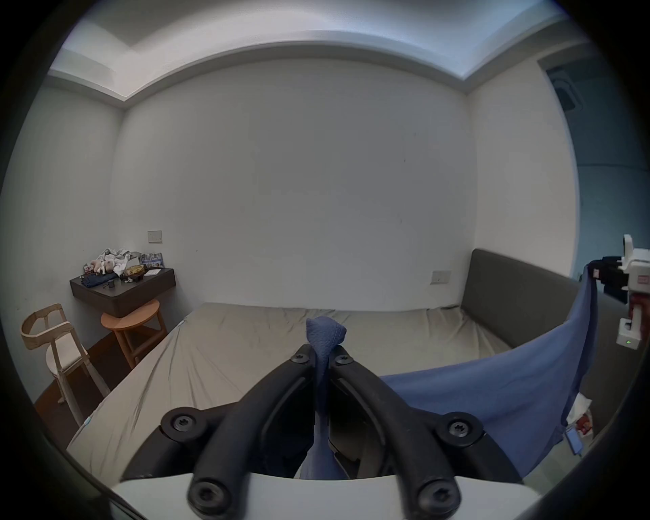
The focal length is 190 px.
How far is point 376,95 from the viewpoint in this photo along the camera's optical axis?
3.157 ft

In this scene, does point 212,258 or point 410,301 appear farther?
point 410,301

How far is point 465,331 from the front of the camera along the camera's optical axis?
96.3 centimetres

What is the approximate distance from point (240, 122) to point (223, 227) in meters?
0.715

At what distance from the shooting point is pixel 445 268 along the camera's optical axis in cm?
124.4

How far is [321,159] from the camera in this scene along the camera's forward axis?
1062 millimetres

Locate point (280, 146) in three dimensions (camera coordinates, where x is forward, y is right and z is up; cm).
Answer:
(103.1, -27.4, 70.4)

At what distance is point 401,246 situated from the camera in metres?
1.198

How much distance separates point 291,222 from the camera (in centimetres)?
114.2

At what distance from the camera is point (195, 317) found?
1.021 m

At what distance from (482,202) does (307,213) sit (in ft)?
4.231

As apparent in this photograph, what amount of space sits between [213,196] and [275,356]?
3.389ft

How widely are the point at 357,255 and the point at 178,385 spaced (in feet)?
3.835

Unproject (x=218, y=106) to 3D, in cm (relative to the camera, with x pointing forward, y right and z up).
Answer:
(92.8, -75.4, 108.5)

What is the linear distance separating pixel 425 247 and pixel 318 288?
0.776 m

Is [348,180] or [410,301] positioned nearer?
[348,180]

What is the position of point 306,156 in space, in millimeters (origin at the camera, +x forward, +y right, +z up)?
(1054, -114, 632)

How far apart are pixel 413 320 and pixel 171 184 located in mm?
1949

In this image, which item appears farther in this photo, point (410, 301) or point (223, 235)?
point (410, 301)

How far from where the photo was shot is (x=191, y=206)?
108.3 cm

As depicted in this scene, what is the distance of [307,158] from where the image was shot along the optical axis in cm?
105.8
